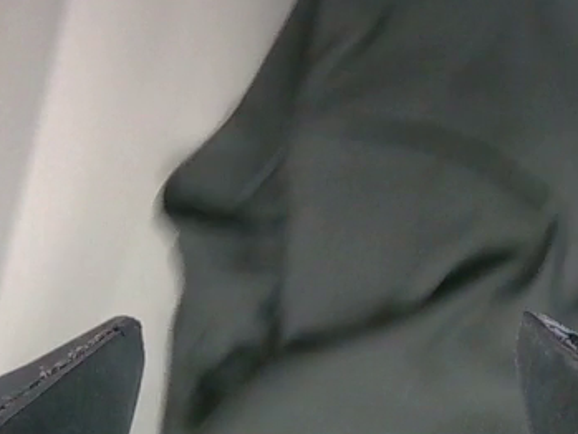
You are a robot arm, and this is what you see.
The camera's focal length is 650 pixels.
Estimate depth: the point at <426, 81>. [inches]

7.9

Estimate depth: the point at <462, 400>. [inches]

9.3

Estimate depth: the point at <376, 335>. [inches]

9.2

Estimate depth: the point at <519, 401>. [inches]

9.2

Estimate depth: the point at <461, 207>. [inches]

8.2

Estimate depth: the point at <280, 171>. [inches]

9.0

